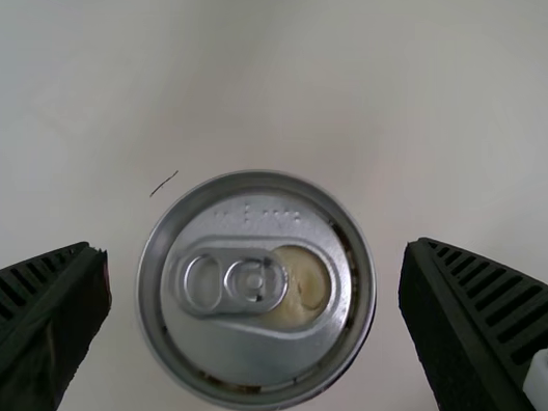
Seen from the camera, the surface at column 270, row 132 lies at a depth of 10.9 inches.
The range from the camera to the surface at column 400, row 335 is 9.1 inches.
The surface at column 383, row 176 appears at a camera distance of 10.4 inches.
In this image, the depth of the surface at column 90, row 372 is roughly 9.1 inches.
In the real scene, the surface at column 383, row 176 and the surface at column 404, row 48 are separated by 4.1 inches, point to point.
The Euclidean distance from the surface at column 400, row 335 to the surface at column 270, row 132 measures 6.0 inches.
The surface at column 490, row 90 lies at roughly 11.1 inches from the camera.
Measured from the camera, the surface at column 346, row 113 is 11.0 inches away.
